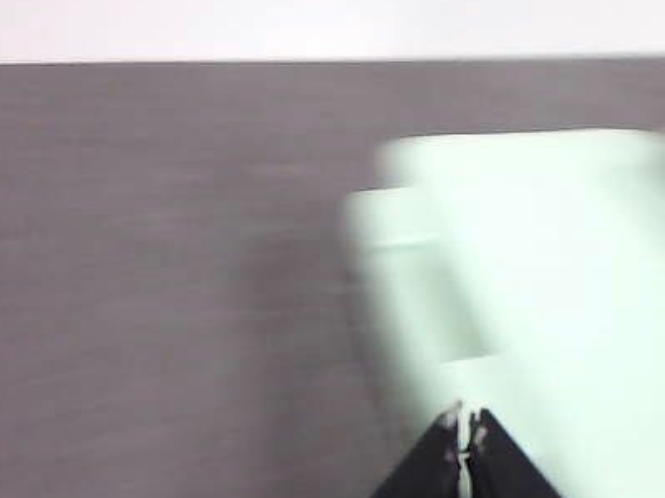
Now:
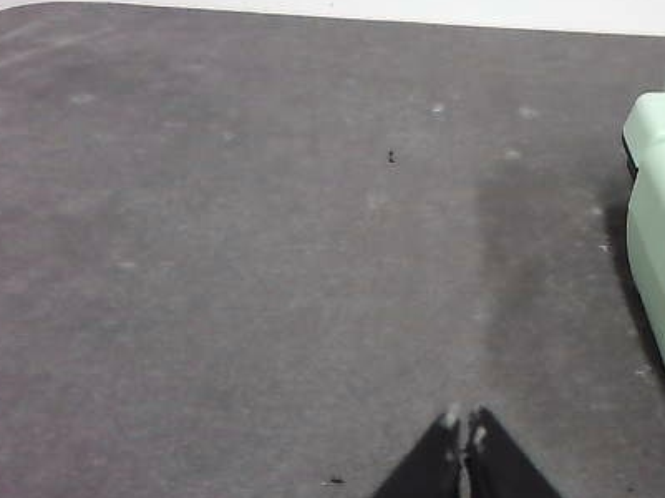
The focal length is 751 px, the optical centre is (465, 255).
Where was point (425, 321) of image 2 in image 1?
[190, 449]
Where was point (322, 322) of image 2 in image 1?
[81, 474]
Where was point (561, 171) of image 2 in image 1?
[323, 241]
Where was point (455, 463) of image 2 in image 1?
on the gripper
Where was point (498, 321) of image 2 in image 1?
[263, 434]
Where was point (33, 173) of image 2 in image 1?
out of view
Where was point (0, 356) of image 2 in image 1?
out of view
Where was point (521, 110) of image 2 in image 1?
[281, 169]
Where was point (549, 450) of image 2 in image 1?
out of view
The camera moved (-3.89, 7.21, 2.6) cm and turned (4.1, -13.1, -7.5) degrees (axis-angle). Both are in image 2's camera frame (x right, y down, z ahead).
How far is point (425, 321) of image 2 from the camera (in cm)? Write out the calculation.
In image 1: (190, 449)
Lens distortion: small
Corrected for the turn = (190, 449) rotated by (-4.1, 13.1, 7.5) degrees = (344, 469)
Shift in y = 469 − 321 = 148 px
Pixels from centre = 469 − 255 = 214 px
Depth = (focal length × move down − pixels from centre × move ahead) ÷ shift = (751 × 7.21 − 214 × 2.6) ÷ 148 = (5414.71 − 556.4) ÷ 148 = 4858.31 ÷ 148 = 32.8 cm
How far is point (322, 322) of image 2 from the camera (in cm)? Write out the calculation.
In image 1: (81, 474)
Lens distortion: small
Corrected for the turn = (81, 474) rotated by (-4.1, 13.1, 7.5) degrees = (246, 473)
Shift in y = 473 − 322 = 151 px
Pixels from centre = 473 − 255 = 218 px
Depth = (focal length × move down − pixels from centre × move ahead) ÷ shift = (751 × 7.21 − 218 × 2.6) ÷ 151 = (5414.71 − 566.8) ÷ 151 = 4847.91 ÷ 151 = 32.1 cm
